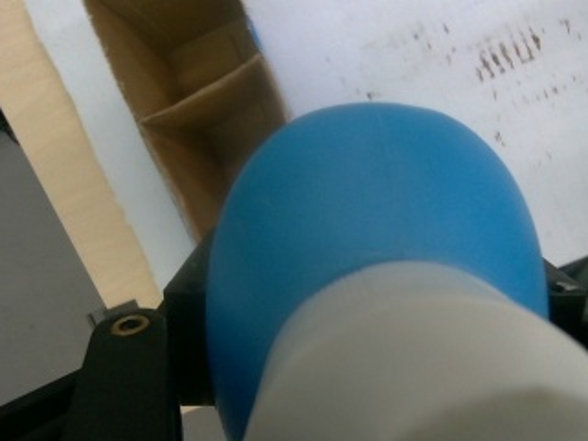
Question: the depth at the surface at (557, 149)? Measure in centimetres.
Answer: That's 41.1cm.

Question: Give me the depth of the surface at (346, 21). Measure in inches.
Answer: It's about 16.3in away.

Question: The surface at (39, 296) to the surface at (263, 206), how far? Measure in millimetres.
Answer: ~1395mm

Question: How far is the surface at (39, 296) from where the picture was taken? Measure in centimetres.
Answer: Its depth is about 123.5cm.

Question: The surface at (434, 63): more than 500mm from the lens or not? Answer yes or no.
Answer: no

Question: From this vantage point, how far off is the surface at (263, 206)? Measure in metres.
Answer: It's 0.085m away.

